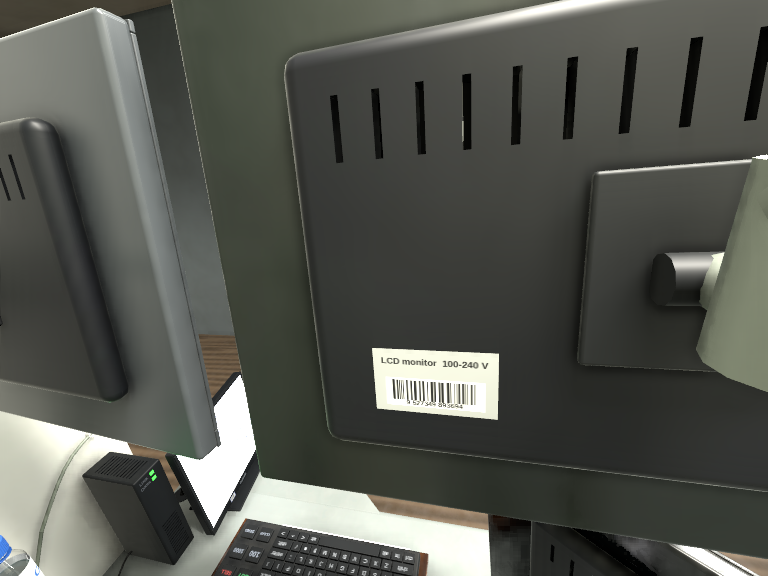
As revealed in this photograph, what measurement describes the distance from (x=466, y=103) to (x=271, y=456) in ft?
0.908

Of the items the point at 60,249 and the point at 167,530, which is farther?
the point at 167,530

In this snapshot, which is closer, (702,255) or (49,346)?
(702,255)

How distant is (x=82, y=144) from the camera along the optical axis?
23.9 centimetres

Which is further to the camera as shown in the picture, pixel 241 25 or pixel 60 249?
pixel 60 249

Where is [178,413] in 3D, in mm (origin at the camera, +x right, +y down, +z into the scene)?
(-174, 106, 285)

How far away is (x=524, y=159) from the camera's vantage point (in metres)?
0.152

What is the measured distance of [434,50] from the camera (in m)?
0.150

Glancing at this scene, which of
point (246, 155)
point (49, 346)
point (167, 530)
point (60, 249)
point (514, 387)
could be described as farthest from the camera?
point (167, 530)

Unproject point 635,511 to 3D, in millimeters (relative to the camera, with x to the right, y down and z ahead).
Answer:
(152, 135, 203)

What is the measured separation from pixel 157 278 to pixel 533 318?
25.9 centimetres

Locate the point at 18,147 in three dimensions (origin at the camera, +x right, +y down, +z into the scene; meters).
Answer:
(-0.251, -0.096, 0.231)

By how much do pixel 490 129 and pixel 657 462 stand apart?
186 mm

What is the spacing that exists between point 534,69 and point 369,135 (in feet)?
0.252

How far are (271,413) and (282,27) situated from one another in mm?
249

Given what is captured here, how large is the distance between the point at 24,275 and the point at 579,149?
39.3 centimetres

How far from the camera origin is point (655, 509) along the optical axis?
199mm

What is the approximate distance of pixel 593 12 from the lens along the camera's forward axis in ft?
0.437

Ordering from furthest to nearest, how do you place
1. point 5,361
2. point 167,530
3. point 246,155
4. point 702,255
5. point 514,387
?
point 167,530
point 5,361
point 246,155
point 514,387
point 702,255

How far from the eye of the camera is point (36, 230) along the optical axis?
24.8 cm

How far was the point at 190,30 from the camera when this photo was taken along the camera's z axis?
0.639 feet

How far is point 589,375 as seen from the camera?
16.9cm

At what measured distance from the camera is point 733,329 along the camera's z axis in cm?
10.6
